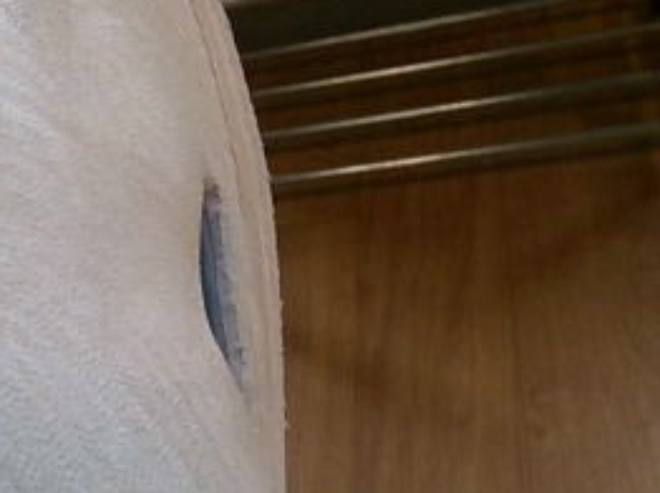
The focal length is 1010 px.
Which one is less deep in the scene, the spot at column 187, row 373 or the spot at column 227, row 202? Use a full sentence. Answer: Between the spot at column 227, row 202 and the spot at column 187, row 373, the nearer to the camera turns out to be the spot at column 187, row 373.
how far away is the spot at column 590, row 323 from the camera in this shot
Use a full sentence. Answer: The spot at column 590, row 323 has a depth from the camera of 65.4 centimeters.
At what distance from the camera does the spot at column 238, row 489 appear? Use a full sentence. Answer: In this image, the depth of the spot at column 238, row 489 is roughly 7.4 centimeters.
Which of the spot at column 207, row 16 or the spot at column 31, row 365 is the shorter distance from the camera? Use a full sentence. Answer: Between the spot at column 31, row 365 and the spot at column 207, row 16, the nearer to the camera turns out to be the spot at column 31, row 365.
I'd like the distance from the camera to the spot at column 61, row 189. Use a full sentence. Answer: The range from the camera to the spot at column 61, row 189 is 7.1 centimeters.
How far does the spot at column 207, row 16 sit from the spot at column 227, row 202? Use a full sentence. Answer: The spot at column 207, row 16 lies at a distance from the spot at column 227, row 202 of about 2.6 centimeters.
what is distance between the spot at column 590, row 323 and the spot at column 187, row 373
Use a full sentence. Answer: Measured in 3D, the distance from the spot at column 590, row 323 to the spot at column 187, row 373 is 60.8 centimeters.
